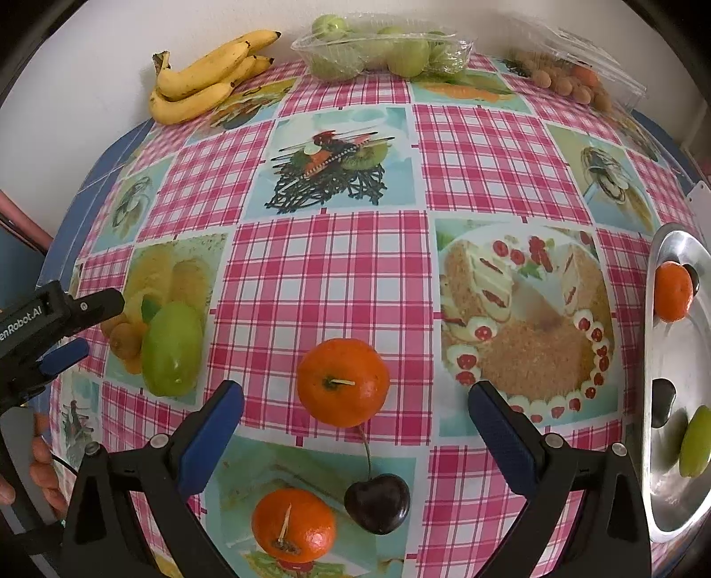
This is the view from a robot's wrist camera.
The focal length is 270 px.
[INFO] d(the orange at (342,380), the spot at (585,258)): 158mm
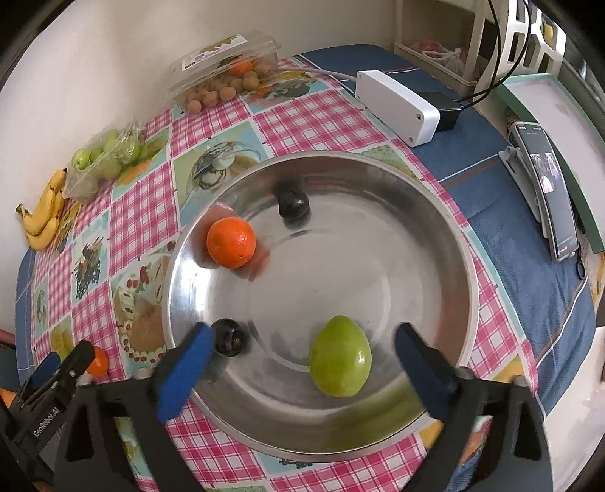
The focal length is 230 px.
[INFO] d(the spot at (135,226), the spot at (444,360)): 315mm
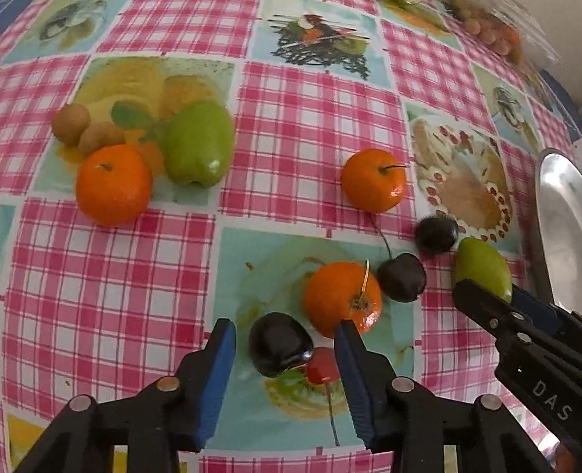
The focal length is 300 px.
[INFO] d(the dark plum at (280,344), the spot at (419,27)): 356mm
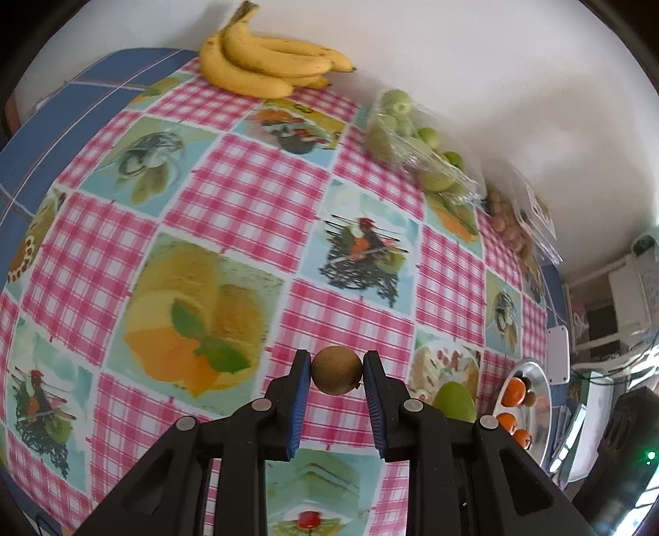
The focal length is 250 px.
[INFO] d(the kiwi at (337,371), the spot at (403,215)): 216mm
